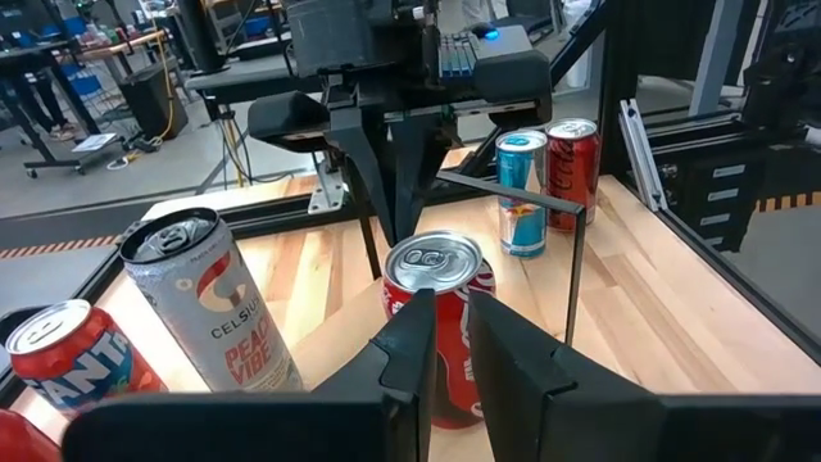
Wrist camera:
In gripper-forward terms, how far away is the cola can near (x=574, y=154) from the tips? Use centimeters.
35.3 centimeters.
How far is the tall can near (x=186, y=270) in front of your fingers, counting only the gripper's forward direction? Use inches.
4.1 inches.
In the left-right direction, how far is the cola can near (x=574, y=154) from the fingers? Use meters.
Right: 0.160 meters.
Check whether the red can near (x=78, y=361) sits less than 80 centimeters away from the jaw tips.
Yep.
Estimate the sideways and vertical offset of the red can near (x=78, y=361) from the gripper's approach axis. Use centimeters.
Left: 25.9 centimeters, down: 13.7 centimeters.
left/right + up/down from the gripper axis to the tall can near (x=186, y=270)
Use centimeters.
Left: 13.2 centimeters, down: 3.8 centimeters.
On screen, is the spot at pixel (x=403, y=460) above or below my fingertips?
Below.
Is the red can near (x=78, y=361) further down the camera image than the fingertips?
Yep.
